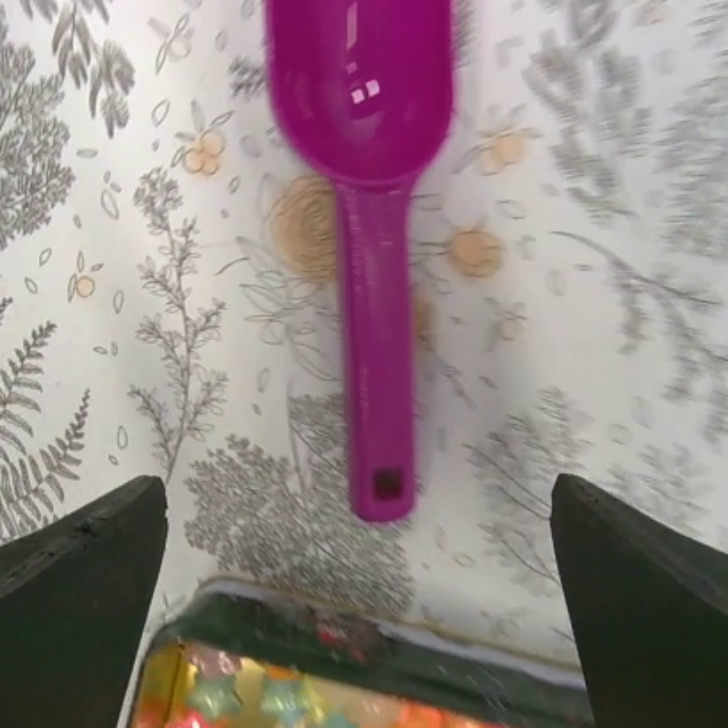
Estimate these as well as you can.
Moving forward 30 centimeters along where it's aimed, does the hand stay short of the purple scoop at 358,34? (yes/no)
No.
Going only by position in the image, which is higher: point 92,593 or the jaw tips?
The jaw tips.
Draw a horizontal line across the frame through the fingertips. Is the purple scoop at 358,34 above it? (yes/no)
Yes.
